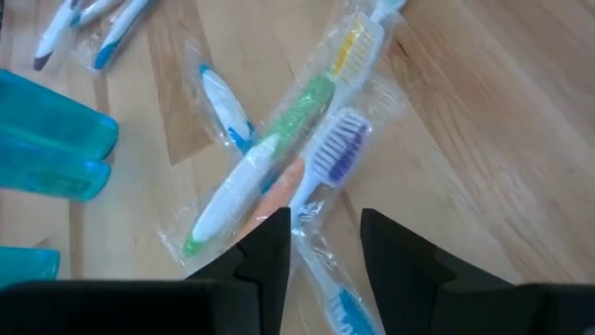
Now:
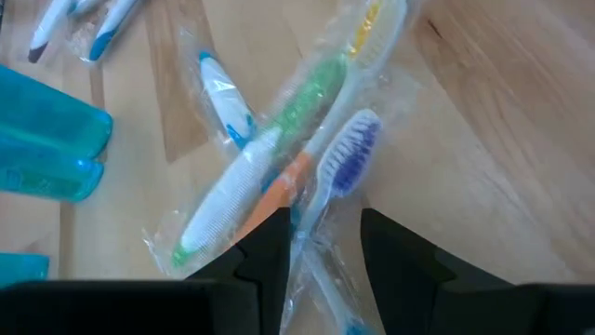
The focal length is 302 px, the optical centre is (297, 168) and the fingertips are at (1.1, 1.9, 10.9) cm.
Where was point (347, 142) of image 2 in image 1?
[340, 141]
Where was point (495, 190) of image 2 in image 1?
[449, 184]
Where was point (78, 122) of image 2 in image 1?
[86, 127]
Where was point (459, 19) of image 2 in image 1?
[423, 43]
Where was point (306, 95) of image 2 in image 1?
[300, 106]
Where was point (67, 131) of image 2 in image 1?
[76, 135]
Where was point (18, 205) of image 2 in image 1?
[21, 203]
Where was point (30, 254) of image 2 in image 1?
[42, 248]
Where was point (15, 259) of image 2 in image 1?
[27, 252]
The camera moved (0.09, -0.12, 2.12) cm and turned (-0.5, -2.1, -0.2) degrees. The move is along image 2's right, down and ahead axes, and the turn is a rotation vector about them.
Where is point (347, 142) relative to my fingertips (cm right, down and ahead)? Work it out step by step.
In image 1: (340, 141)
Lens distortion: small
Corrected for the turn = (340, 141) rotated by (0.5, 2.1, 0.2) degrees = (351, 138)
Disparity in x = 351 - 347 = 4 px, too small to triangulate
Depth by eye ~ 11.6 cm
Right of the camera = (x - centre x) * depth / focal length = (347 - 297) * 11.6 / 302 = 1.9 cm
Down from the camera = (y - centre y) * depth / focal length = (142 - 168) * 11.6 / 302 = -1.0 cm
Offset = (right, down, depth) - fingertips = (1.9, -1.0, 11.6) - (1.1, 1.9, 10.9) = (0.8, -2.9, 0.7) cm
Between the fingers? no
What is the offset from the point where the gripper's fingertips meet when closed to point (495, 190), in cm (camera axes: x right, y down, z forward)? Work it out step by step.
In image 1: (449, 184)
Lens distortion: small
Corrected for the turn = (449, 184) rotated by (0.5, 2.1, 0.2) degrees = (463, 182)
Disparity in x = 463 - 495 = -32 px
Pixels from centre = 463 - 297 = 166 px
Depth = (focal length * move right - pixels from centre * move ahead) / disparity = (302 * 0.09 - 166 * 2.12) / (-32) = (27.18 - 351.92) / (-32) = -324.74 / (-32) = 10.1 cm
Right of the camera = (x - centre x) * depth / focal length = (495 - 297) * 10.1 / 302 = 6.6 cm
Down from the camera = (y - centre y) * depth / focal length = (190 - 168) * 10.1 / 302 = 0.7 cm
Offset = (right, down, depth) - fingertips = (6.6, 0.7, 10.1) - (1.1, 1.9, 10.9) = (5.5, -1.2, -0.8) cm
Between the fingers? no
